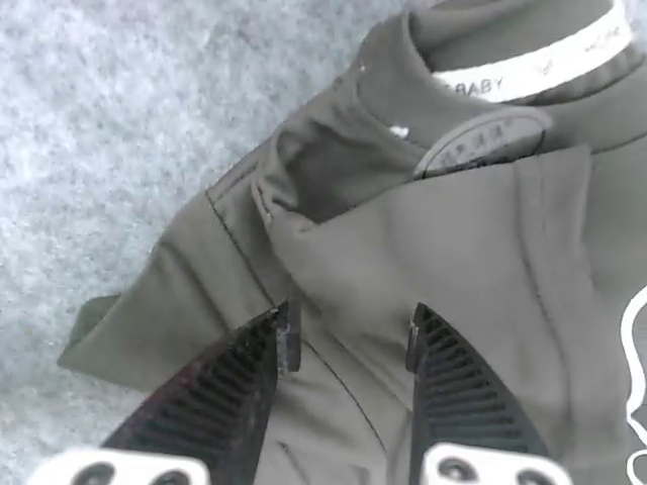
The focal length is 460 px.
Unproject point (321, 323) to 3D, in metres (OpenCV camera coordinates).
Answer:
(0.001, 0.029, 0.154)

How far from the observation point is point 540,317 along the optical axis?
0.495 ft

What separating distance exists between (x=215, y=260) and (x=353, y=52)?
7.8 cm

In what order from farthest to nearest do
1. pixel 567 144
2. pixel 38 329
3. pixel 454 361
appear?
pixel 38 329 → pixel 567 144 → pixel 454 361

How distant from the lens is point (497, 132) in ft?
0.422

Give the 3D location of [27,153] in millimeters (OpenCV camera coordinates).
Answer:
(-91, -27, 145)

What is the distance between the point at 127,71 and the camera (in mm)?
140

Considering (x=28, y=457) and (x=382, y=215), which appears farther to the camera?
(x=28, y=457)

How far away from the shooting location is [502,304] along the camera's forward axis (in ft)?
0.489

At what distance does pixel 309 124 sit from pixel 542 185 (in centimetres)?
7.0

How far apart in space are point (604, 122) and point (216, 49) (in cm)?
11.4

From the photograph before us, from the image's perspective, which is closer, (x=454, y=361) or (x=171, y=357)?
(x=454, y=361)

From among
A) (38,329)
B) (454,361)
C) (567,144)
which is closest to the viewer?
(454,361)

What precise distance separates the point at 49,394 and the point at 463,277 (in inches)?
6.13

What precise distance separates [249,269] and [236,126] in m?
0.045

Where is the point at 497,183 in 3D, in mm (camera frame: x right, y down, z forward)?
(52, -16, 133)

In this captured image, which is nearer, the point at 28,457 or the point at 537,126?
the point at 537,126

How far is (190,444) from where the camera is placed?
8.2 cm

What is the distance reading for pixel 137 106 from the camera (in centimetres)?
14.3

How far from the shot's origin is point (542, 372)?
156 mm

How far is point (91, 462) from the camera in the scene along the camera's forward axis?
7.0 cm

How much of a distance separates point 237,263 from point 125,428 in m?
0.070

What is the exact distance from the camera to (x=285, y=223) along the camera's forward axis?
0.137m
